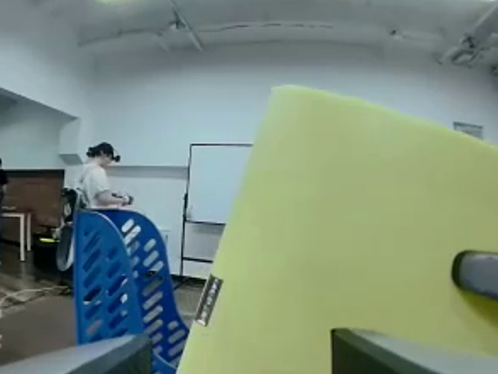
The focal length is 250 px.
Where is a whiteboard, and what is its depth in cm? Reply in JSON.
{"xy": [217, 166], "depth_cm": 275.0}
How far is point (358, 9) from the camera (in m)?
2.172
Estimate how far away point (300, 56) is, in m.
2.713
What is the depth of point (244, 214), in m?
0.167
